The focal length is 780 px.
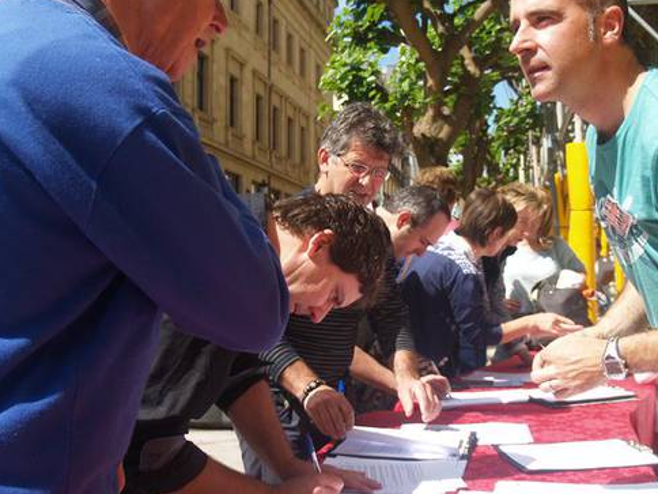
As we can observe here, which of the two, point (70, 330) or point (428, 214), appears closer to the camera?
point (70, 330)

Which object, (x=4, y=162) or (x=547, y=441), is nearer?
(x=4, y=162)

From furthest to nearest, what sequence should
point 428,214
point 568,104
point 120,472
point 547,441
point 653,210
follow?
point 428,214 > point 547,441 > point 568,104 > point 653,210 > point 120,472

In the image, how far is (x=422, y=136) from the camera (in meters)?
8.73

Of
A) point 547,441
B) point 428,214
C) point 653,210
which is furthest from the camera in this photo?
point 428,214

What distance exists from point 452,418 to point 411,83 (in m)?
8.28

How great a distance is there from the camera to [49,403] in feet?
3.05

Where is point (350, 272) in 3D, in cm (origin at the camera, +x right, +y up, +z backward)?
(5, -6, -197)

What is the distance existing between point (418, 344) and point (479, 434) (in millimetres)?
1015

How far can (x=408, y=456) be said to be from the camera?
2063 mm

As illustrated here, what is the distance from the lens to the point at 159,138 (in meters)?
0.97

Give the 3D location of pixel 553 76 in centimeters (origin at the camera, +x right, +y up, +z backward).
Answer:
(50, 37, -171)

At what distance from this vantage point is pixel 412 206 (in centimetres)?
344

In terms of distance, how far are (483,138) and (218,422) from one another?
11522 millimetres

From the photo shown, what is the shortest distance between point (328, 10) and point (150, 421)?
42.6m

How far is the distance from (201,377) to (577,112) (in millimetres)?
1016

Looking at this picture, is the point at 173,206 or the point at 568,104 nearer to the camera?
the point at 173,206

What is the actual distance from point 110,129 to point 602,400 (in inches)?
92.3

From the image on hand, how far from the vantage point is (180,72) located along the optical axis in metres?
1.35

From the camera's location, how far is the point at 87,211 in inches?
37.0

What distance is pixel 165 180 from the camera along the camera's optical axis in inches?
37.7

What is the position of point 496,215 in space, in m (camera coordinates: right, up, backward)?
(0.79, 0.15, -3.68)

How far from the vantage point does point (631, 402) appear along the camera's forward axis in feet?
9.09
